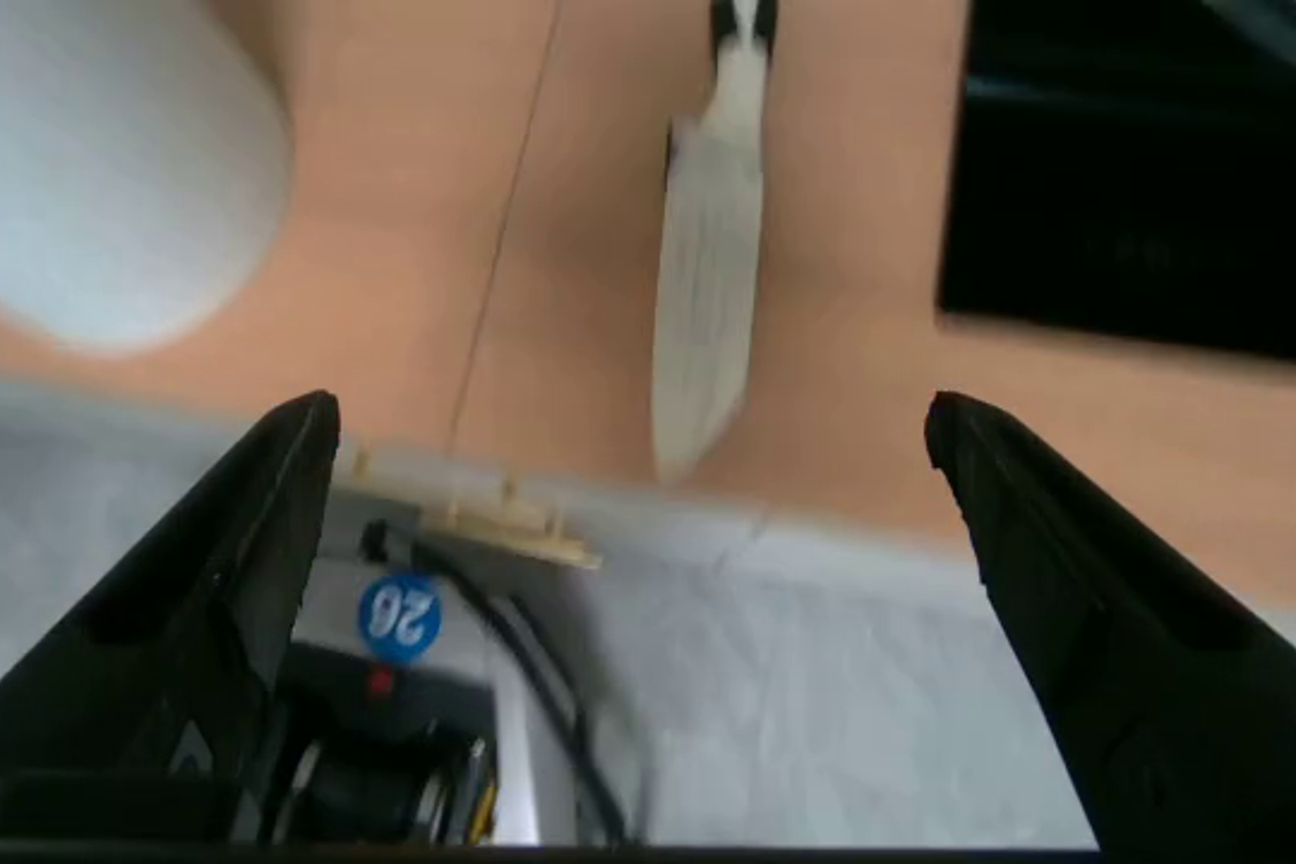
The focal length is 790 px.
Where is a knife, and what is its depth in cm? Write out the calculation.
Location: (709, 265)
Opposite edges: (664, 236), (759, 244)
Size in pixels = sqrt((759 - 664)**2 + (244 - 236)**2) = 95 px
True size ~ 4.6 cm
Depth = focal length * true size / size in pixels = 790 * 4.6 / 95 = 38.3 cm
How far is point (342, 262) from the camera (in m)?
0.38
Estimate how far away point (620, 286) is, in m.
0.37
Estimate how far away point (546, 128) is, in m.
0.39
